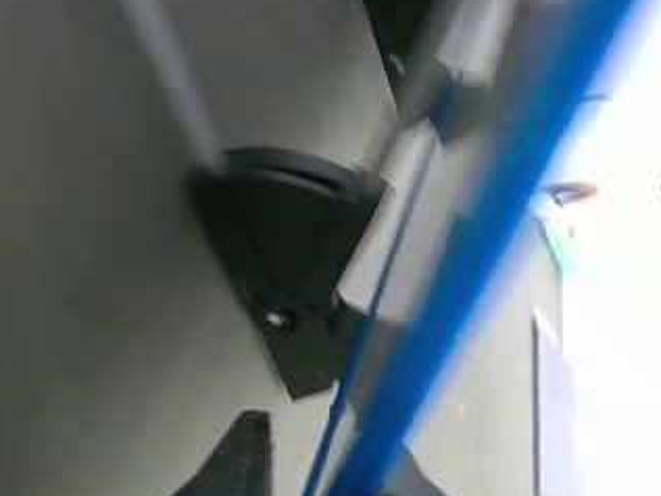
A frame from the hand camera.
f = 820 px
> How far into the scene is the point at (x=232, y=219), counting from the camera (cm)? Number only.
18.6
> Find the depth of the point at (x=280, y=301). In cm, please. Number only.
20.1
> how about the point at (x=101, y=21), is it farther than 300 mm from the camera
no
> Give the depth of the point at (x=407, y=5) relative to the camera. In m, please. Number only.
0.297
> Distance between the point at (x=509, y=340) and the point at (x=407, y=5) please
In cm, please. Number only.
32.1
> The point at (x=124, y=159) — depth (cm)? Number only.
16.3
